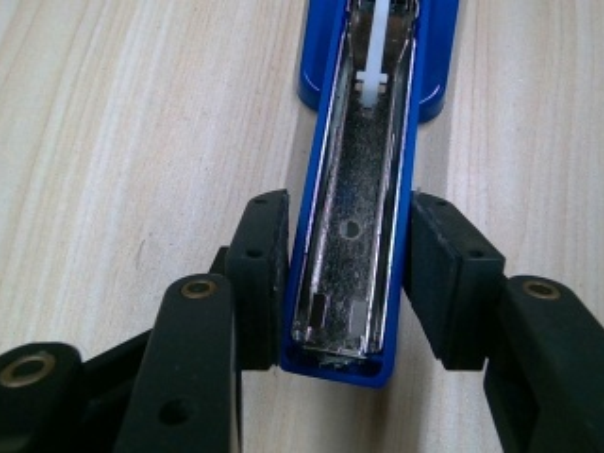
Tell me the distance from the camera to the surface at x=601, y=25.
14.5 centimeters

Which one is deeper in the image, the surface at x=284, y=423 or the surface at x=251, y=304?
the surface at x=284, y=423

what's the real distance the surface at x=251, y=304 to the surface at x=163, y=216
7.4 centimeters

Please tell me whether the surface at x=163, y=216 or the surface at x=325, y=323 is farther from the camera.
the surface at x=163, y=216

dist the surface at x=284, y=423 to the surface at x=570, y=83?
14.8 centimeters

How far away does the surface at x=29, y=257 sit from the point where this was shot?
13.7 centimeters

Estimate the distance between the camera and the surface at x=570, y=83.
14.0 centimeters

